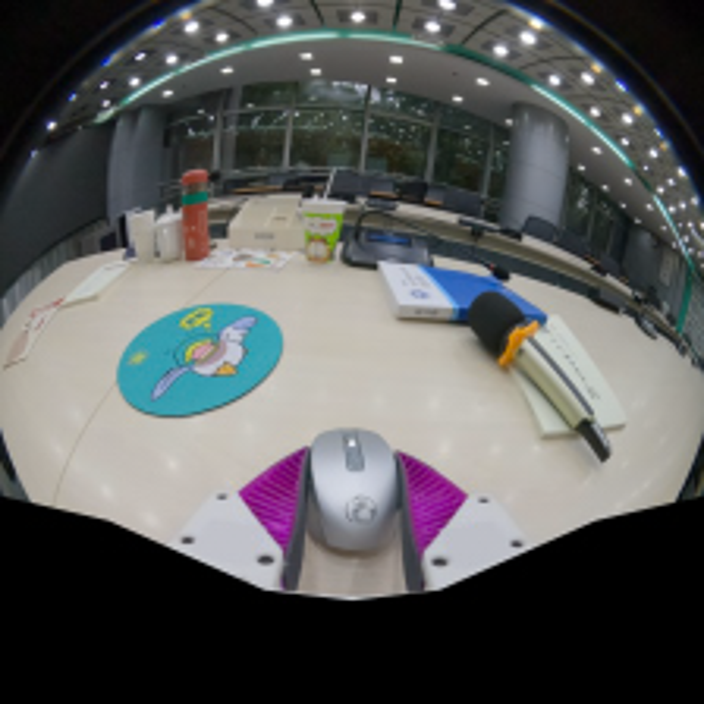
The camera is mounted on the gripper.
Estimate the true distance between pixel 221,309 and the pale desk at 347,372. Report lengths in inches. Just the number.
8.5
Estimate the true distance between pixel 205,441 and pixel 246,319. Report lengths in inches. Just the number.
7.7
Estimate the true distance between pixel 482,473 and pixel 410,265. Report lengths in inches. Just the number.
17.6
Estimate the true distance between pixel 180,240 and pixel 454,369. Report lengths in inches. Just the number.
26.1
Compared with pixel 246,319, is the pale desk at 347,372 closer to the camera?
Yes.
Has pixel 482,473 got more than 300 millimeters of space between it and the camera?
No.
